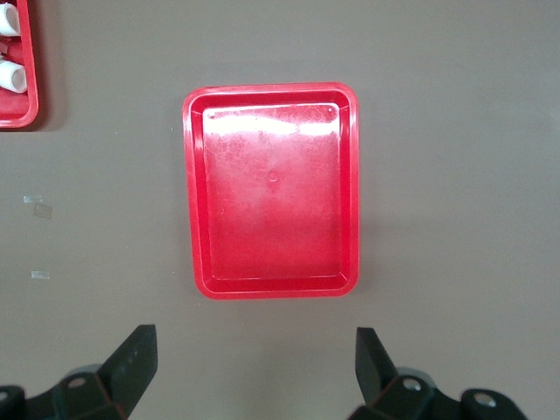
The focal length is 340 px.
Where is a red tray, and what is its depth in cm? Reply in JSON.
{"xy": [271, 149], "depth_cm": 54.4}
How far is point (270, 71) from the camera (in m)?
0.529
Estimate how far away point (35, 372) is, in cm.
60.6
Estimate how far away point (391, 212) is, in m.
0.557
